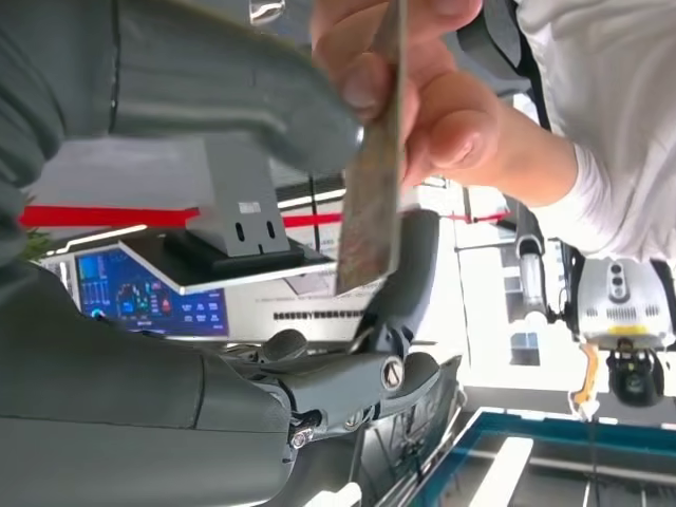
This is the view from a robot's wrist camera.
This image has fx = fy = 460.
more distant of the surface at (627, 475) / the surface at (262, 268): surface at (627, 475)
more distant of the surface at (585, 285) / the surface at (470, 248): surface at (470, 248)
the surface at (573, 307) camera distance (feet): 5.3
depth of the surface at (595, 299) (feet): 5.1
the surface at (571, 264) camera distance (feet): 5.3
